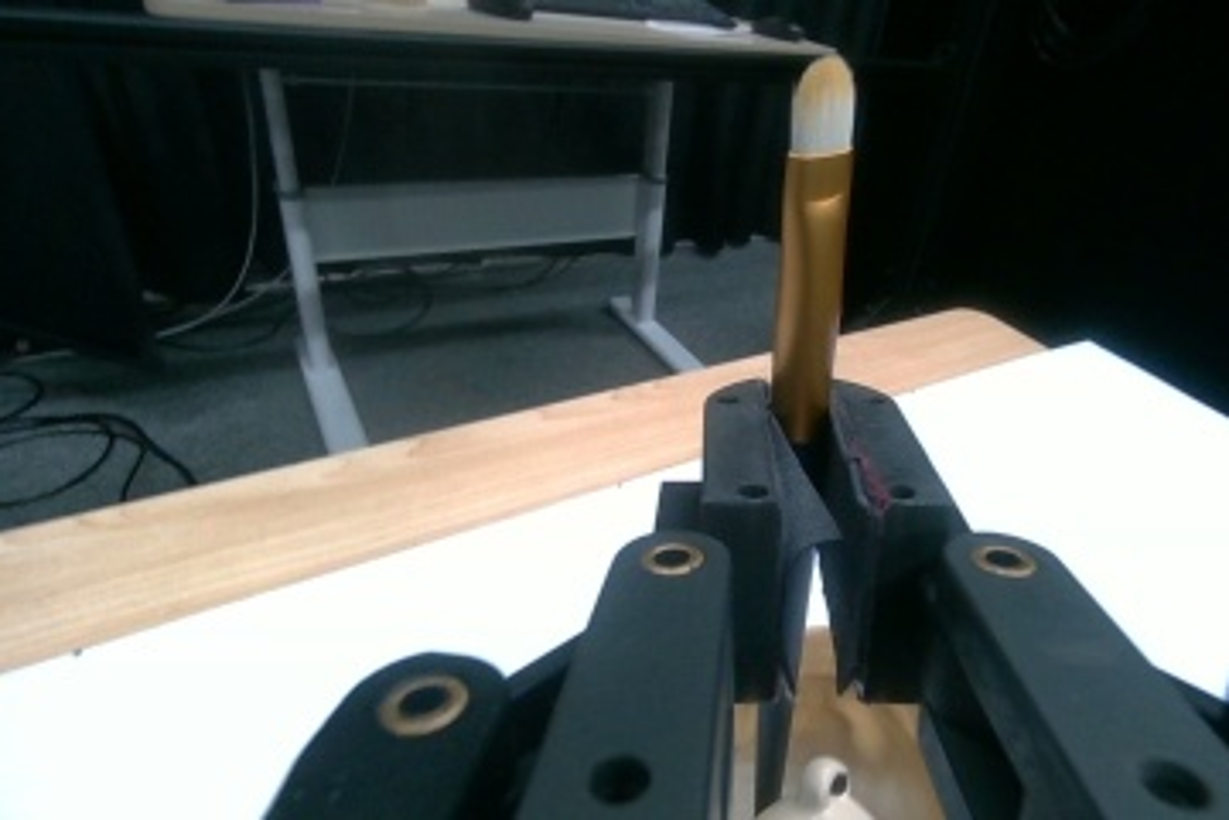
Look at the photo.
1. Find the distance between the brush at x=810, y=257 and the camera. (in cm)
9.3 centimetres.
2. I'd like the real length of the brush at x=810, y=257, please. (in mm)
49 millimetres.
